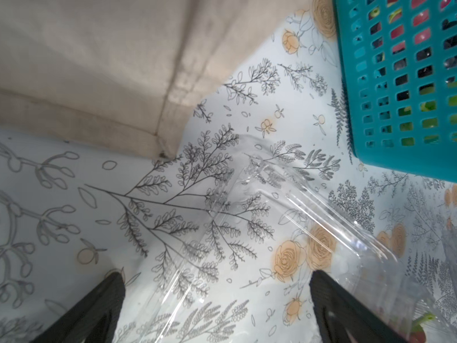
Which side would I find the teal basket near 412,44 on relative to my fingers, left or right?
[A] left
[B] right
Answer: [B]
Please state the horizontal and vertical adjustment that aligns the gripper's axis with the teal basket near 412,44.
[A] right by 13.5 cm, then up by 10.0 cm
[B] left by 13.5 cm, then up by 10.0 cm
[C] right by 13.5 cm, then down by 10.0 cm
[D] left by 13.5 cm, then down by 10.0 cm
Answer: [A]
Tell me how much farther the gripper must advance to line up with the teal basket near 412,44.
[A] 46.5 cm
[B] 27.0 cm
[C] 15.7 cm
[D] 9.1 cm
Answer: [D]
